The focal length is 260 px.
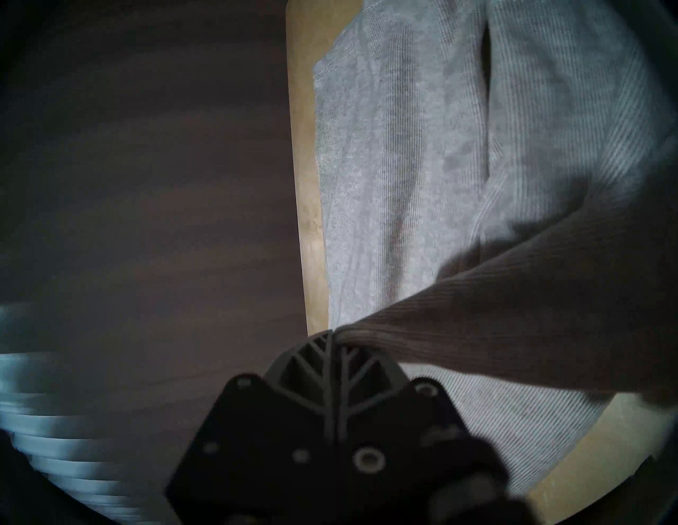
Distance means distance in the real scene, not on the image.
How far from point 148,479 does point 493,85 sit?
6.828 ft

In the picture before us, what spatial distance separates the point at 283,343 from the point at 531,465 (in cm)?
114.3

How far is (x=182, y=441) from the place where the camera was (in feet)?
3.75

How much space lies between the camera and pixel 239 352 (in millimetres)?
1078

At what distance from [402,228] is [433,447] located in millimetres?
125

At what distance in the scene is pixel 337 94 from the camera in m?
0.22

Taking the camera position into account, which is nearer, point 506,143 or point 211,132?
point 506,143

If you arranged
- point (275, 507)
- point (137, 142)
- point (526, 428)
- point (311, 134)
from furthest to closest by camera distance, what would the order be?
point (137, 142)
point (311, 134)
point (526, 428)
point (275, 507)

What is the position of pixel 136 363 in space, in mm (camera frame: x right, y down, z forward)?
(-804, 418, 924)

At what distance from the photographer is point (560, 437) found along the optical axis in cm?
7.7

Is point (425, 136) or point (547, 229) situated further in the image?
point (425, 136)

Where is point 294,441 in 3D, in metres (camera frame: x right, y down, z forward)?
(-0.009, 0.042, 0.056)

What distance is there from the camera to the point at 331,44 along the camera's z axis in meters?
0.22

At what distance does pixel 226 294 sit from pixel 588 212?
1037 millimetres

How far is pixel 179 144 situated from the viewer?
0.74 metres

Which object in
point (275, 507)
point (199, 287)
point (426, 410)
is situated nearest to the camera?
point (275, 507)

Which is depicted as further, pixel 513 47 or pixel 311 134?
pixel 311 134

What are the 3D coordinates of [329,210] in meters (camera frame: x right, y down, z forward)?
(-0.006, -0.054, 0.274)

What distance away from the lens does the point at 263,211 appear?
90.8 centimetres

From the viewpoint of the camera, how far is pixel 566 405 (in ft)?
0.25

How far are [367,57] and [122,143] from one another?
87.4cm

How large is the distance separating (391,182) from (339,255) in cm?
13.0

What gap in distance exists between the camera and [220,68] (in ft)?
2.29
